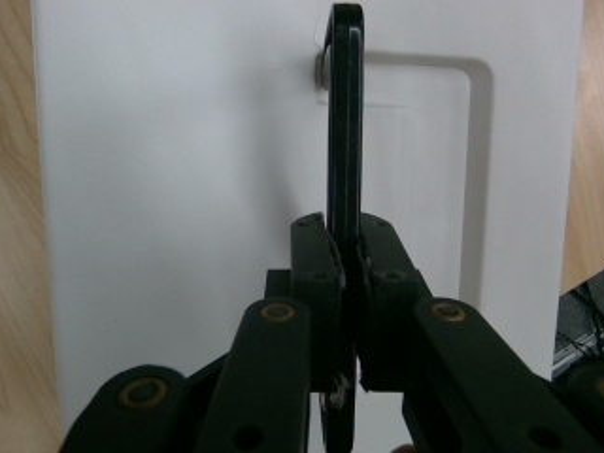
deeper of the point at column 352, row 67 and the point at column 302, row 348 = the point at column 352, row 67
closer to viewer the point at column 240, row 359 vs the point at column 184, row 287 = the point at column 240, row 359
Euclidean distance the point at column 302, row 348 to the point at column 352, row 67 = 6.0 centimeters
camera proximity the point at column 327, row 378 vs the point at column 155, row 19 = the point at column 327, row 378
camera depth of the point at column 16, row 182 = 18.4 centimeters
